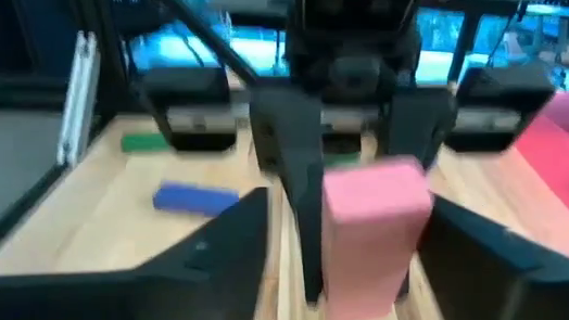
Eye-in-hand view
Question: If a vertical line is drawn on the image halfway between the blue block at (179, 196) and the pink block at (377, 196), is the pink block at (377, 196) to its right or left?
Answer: right

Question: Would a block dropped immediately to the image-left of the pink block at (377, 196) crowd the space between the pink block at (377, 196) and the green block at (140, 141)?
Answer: yes

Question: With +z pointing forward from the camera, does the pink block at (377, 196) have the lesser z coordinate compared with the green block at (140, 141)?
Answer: yes

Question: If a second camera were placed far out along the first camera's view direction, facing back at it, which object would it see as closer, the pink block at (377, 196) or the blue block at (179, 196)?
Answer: the blue block

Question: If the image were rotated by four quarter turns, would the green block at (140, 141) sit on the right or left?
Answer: left

